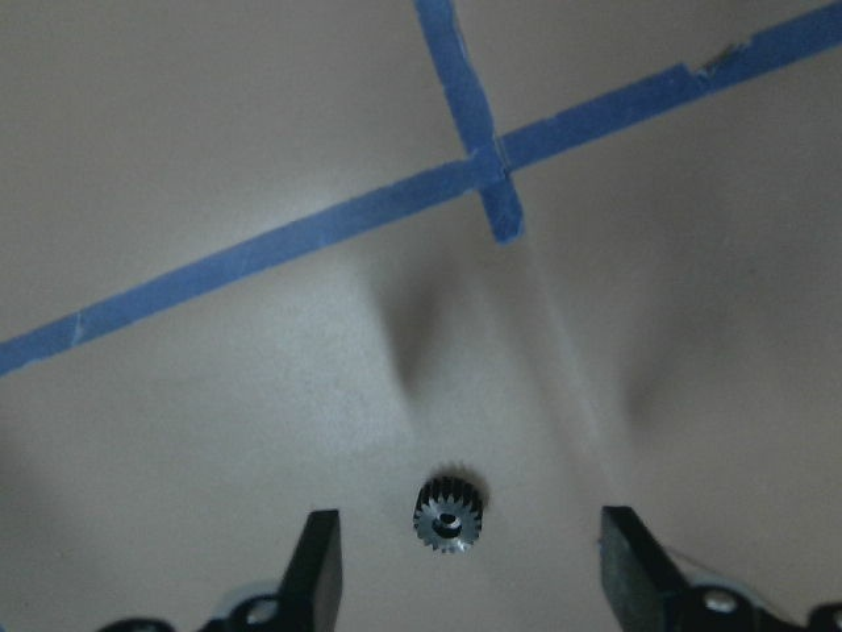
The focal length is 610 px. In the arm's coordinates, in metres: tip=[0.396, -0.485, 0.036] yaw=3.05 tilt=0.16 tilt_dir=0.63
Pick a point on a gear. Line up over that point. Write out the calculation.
Gear: at (449, 507)
Going straight down, the gripper lands at: (474, 471)
Offset right in the image ≈ -0.007 m
Offset up in the image ≈ -0.009 m
Image right, in the arm's axes = (cos(yaw), sin(yaw)) = (cos(3.05), sin(3.05)) = (-0.996, 0.091)
Image up, in the arm's axes = (-sin(yaw), cos(yaw)) = (-0.091, -0.996)
Move = offset right × image right + offset up × image up = -0.007 × (-0.996, 0.091) + (-0.009) × (-0.091, -0.996) = (0.008, 0.008) m
Target = tip + move = (0.396, -0.485) + (0.008, 0.008) = (0.404, -0.477) m
Length of the move = √(0.008² + 0.008²) = 0.011 m
Already lined up (within 0.02 m)? 0.011 < 0.02, so yes
